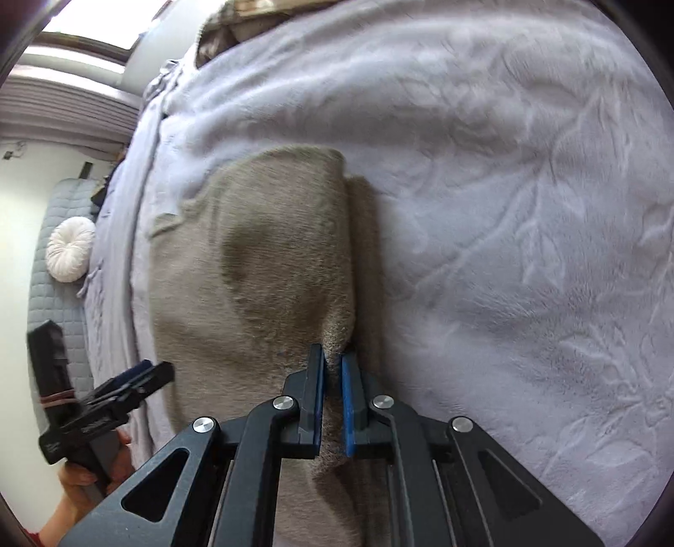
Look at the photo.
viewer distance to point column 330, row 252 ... 11 centimeters
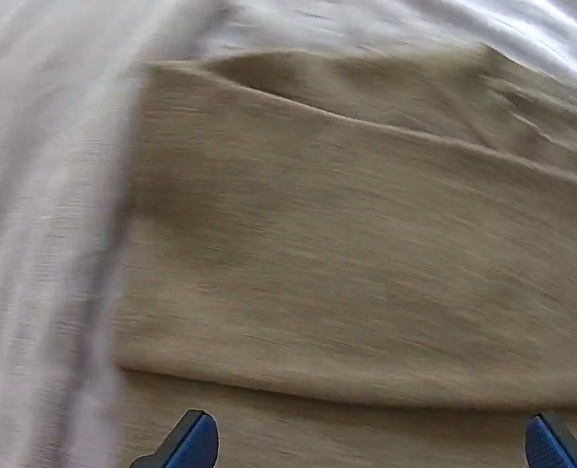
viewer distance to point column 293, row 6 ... 25 centimeters
